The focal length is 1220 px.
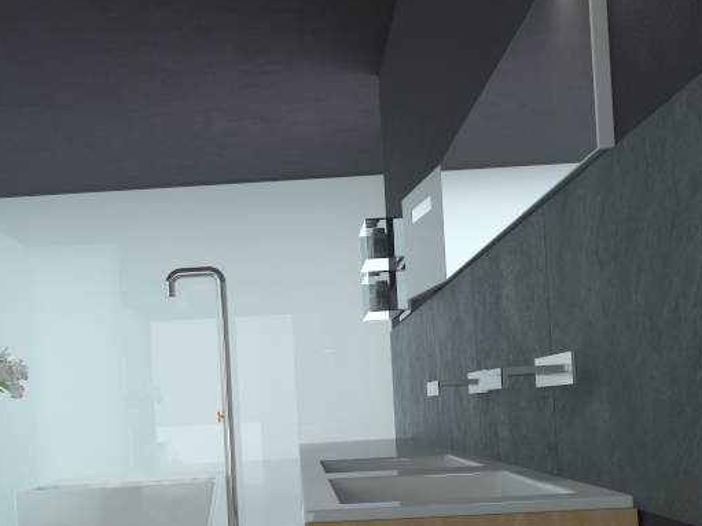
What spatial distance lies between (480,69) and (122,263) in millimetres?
8833

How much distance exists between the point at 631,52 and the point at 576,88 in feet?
1.11

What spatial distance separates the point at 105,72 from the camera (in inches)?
344

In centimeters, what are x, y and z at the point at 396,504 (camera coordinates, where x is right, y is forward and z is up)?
(10, 275, -55)

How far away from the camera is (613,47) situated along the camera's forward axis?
286 cm

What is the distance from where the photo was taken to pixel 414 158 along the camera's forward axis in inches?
281

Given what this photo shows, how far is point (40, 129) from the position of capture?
404 inches

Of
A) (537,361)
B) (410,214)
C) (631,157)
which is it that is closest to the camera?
(631,157)

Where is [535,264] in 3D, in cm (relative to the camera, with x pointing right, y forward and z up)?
(54, 370, -1)

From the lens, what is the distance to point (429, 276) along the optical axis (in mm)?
5980

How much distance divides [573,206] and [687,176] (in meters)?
0.89

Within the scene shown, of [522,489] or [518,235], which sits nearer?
[522,489]

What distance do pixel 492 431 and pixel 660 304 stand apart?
2180mm

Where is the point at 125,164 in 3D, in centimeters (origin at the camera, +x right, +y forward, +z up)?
(-219, 1186, 96)

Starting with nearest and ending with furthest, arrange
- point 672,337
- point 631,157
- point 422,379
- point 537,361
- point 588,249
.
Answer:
point 672,337 < point 631,157 < point 588,249 < point 537,361 < point 422,379

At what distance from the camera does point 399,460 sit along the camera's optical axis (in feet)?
17.4

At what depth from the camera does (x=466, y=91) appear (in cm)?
506

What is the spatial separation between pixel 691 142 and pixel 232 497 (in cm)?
1022

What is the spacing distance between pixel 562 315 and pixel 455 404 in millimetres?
2319

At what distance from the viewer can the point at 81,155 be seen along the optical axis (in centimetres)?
1135

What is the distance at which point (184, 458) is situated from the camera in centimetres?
1278

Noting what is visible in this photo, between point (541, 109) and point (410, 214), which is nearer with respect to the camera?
point (541, 109)
